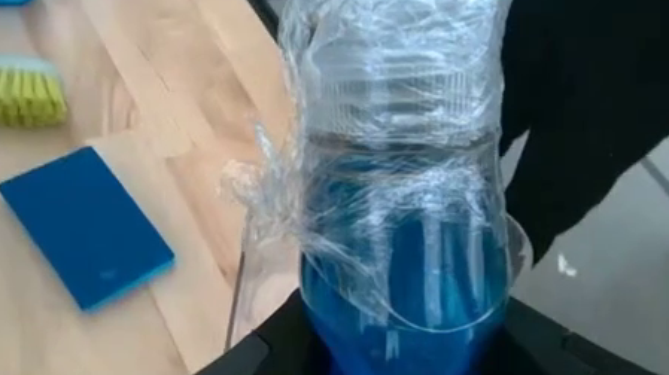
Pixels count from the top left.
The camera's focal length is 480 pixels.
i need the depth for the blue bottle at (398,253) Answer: about 6.9cm
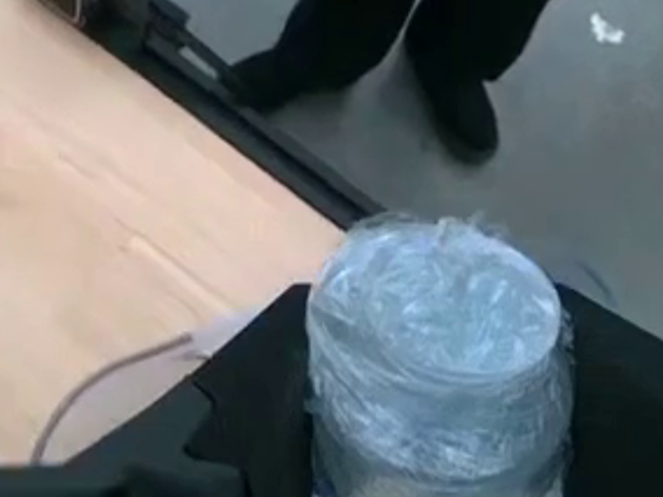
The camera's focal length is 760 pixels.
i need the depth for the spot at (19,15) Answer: about 33.6cm
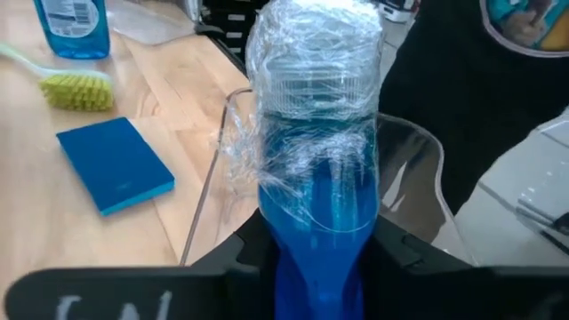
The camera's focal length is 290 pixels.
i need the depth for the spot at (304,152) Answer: about 7.4cm
